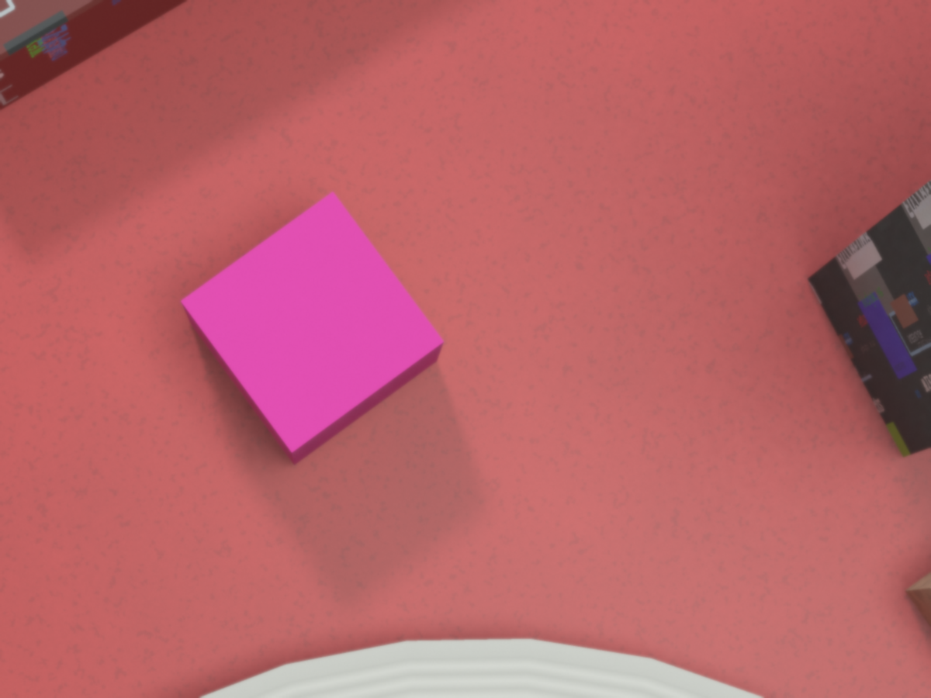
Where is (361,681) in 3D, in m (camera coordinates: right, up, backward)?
(-0.019, -0.060, -0.510)

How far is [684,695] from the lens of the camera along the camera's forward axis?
0.512 m

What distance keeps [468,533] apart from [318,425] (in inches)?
1.85

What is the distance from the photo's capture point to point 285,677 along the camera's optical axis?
0.509 metres

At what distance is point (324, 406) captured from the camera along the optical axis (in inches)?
19.63

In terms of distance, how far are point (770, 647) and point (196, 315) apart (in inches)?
4.96

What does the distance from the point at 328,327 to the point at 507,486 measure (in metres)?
0.054

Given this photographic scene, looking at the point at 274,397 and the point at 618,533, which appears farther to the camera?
the point at 618,533

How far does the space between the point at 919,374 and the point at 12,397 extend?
0.553 feet

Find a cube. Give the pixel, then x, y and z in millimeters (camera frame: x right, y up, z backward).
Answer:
[313, 328], at (-27, 4, -500)

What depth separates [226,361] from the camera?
499 mm

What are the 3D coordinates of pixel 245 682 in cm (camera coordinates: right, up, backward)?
(-4.0, -6.0, -50.8)

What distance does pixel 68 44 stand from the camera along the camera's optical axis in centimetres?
51.8

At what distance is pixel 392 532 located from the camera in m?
0.530

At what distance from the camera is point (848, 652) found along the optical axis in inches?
20.93

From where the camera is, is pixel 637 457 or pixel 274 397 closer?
pixel 274 397

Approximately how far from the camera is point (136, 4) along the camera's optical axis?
51.9 cm
